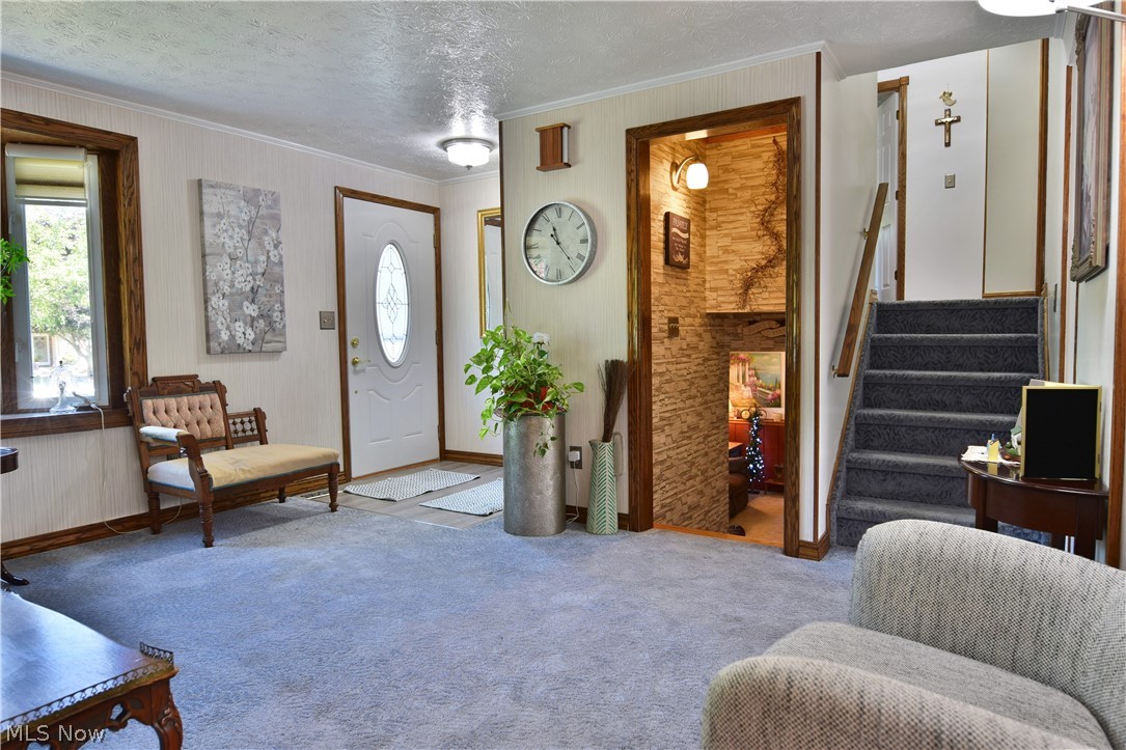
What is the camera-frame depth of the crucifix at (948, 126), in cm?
583.5
